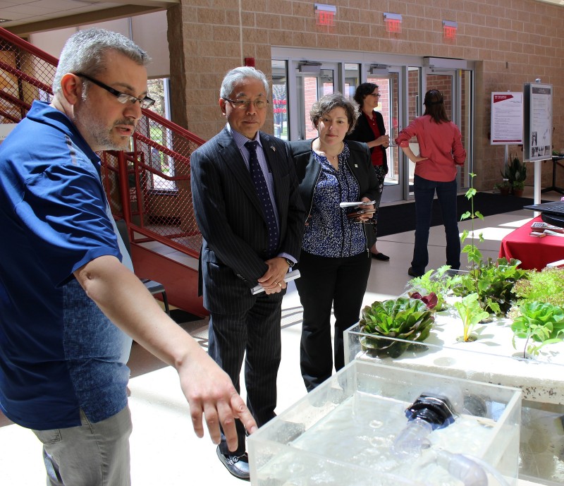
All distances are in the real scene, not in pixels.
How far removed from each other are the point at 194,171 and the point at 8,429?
5.76 feet

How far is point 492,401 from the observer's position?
124 centimetres

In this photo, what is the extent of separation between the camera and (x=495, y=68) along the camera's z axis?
487 inches

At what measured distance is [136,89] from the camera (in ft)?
4.31

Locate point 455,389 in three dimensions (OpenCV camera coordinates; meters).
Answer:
(0.37, 0.31, 1.28)

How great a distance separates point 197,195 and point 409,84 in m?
9.72

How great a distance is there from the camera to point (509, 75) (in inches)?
500

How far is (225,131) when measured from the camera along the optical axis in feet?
8.02

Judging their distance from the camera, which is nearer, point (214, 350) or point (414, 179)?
point (214, 350)

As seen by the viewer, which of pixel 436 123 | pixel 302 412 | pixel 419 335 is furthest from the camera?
pixel 436 123

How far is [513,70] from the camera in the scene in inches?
504

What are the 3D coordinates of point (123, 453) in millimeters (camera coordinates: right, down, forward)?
(-373, 497, 1411)

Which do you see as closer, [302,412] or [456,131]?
[302,412]

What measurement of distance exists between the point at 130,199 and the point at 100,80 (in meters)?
3.52

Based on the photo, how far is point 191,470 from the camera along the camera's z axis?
2609mm

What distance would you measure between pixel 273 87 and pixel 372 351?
288 inches

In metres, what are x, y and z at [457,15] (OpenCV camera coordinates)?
(3.34, -4.34, 11.42)

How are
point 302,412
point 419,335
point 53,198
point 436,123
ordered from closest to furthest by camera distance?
1. point 53,198
2. point 302,412
3. point 419,335
4. point 436,123

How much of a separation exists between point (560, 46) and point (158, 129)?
1220 centimetres

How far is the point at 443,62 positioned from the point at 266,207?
33.1 feet

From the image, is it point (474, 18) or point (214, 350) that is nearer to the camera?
point (214, 350)

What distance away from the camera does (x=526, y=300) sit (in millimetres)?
2205

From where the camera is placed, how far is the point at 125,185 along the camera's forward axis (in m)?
4.41
